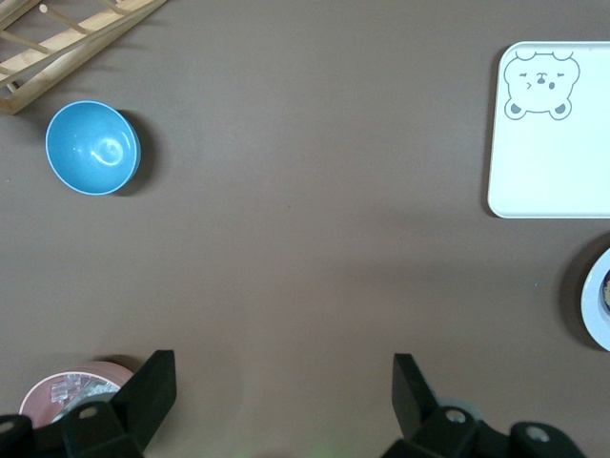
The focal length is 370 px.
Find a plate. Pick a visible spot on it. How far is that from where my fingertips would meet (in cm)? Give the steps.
Where the fingertips would meet: at (284, 373), depth ~ 16.4 cm
Plate: at (549, 171), depth ~ 59.0 cm
Ahead = object depth - fingertip depth = 59.0 - 16.4 = 42.6 cm
Right of the fingertips ~ 40.0 cm
Down from the fingertips ~ -16.2 cm
Total distance = sqrt(ahead**2 + right**2 + down**2) = sqrt(42.6**2 + 40.0**2 + (-16.2)**2) = 60.6 cm
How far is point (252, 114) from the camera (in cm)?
57.6
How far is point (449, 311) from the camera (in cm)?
63.1
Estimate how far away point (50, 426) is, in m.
0.107
